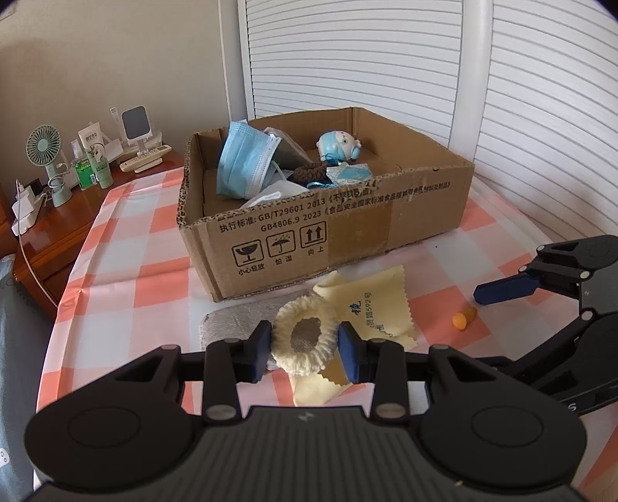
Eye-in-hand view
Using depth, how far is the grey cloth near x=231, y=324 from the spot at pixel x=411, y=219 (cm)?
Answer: 16.7
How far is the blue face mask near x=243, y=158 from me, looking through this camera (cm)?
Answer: 29.1
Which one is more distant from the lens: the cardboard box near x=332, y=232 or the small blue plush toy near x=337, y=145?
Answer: small blue plush toy
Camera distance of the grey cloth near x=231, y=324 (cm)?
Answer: 18.8
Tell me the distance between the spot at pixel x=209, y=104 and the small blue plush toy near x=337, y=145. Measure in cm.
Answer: 75.5
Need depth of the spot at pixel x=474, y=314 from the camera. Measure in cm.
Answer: 19.2
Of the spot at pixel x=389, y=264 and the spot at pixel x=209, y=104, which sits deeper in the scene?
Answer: spot at pixel x=209, y=104
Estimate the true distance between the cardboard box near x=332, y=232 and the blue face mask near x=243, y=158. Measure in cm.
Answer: 14.7
